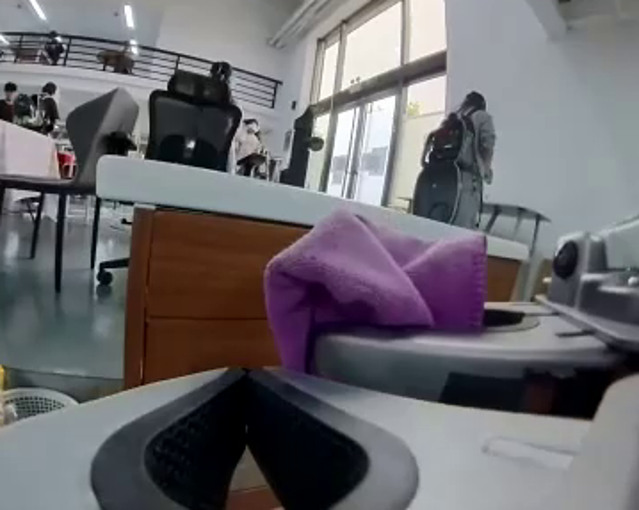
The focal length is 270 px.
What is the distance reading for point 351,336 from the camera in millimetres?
99

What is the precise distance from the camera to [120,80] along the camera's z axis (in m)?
3.517

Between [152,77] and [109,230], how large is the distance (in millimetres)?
4113

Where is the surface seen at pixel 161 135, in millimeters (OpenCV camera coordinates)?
(-788, -622, 1136)

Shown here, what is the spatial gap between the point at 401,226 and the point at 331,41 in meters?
6.289

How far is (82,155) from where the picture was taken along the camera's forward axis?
2.125 feet

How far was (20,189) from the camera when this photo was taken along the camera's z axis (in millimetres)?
574

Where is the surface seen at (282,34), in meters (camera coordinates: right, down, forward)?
(-0.545, -4.736, 4.738)

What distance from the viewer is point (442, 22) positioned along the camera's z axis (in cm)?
285.3

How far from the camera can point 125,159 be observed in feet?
0.402

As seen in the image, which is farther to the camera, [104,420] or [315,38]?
[315,38]

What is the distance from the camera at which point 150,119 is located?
3.622ft

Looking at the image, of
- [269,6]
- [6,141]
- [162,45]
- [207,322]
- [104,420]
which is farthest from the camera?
[269,6]

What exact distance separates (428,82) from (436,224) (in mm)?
3928

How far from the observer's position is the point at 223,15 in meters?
4.096

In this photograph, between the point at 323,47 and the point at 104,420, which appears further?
the point at 323,47

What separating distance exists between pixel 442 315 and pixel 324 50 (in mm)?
6542
